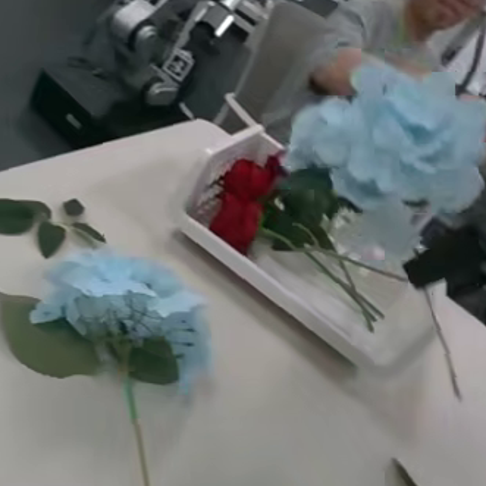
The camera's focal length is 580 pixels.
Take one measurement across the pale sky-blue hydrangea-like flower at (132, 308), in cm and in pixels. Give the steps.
Physical size ≈ 15.8 cm
Edge pixels: (48, 272), (209, 341)
Apparent size = √((209 − 48)² + (341 − 272)²) = 175 px
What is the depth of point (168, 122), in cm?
269.0
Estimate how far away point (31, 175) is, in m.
0.725
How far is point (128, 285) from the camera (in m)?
0.493
